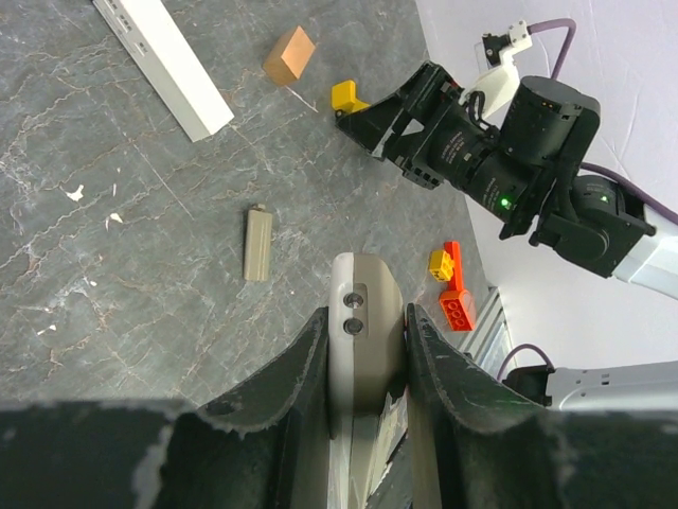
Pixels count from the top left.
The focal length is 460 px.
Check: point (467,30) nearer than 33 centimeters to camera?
no

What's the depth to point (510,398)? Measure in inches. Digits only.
3.0

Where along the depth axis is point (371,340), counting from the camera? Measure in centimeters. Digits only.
11.6

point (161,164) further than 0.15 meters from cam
yes

